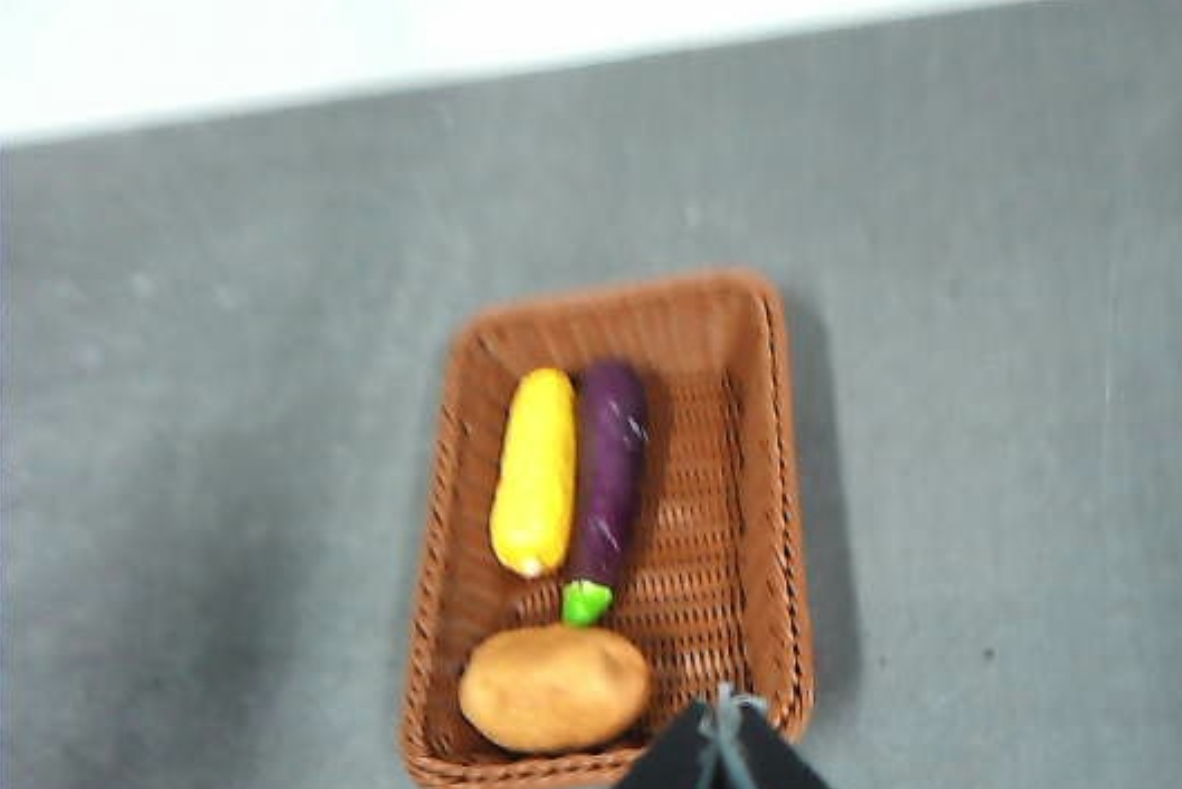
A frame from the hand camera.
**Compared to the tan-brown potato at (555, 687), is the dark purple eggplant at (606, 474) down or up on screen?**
up

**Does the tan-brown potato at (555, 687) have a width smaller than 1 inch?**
no

